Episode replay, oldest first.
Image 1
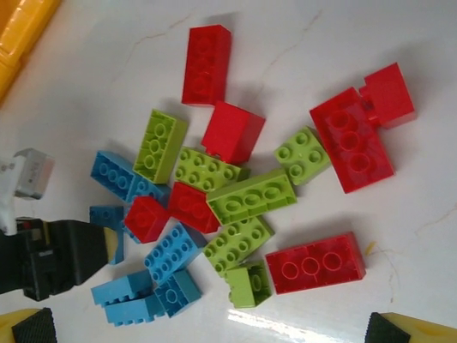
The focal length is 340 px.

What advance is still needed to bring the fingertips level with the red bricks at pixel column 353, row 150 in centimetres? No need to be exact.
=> 15 centimeters in the pointing direction.
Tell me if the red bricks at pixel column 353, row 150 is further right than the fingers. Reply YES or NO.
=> YES
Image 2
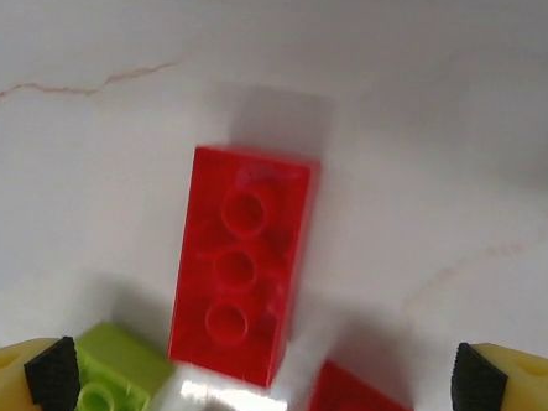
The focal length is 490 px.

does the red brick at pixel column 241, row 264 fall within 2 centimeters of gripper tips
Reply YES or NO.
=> NO
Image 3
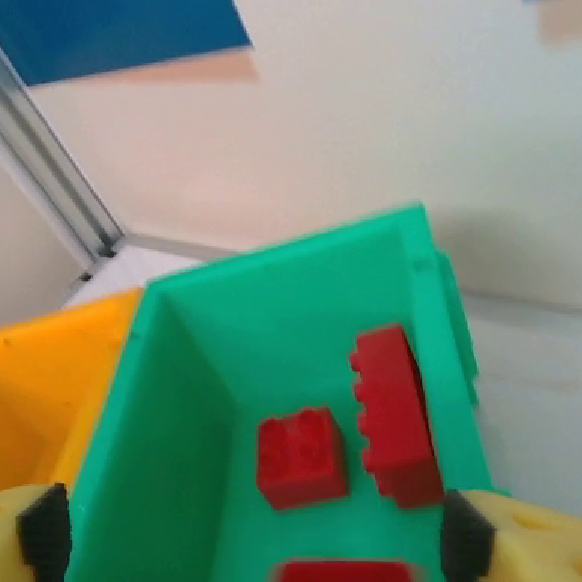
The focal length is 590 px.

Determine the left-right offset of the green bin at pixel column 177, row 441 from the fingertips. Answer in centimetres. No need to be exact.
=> Should be 3 centimeters to the left.
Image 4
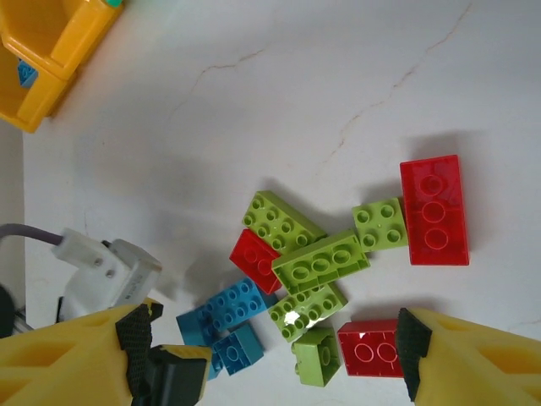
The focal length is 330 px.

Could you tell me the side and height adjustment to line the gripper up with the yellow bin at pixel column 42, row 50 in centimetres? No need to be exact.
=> I'd say 27 centimeters to the left and 6 centimeters up.
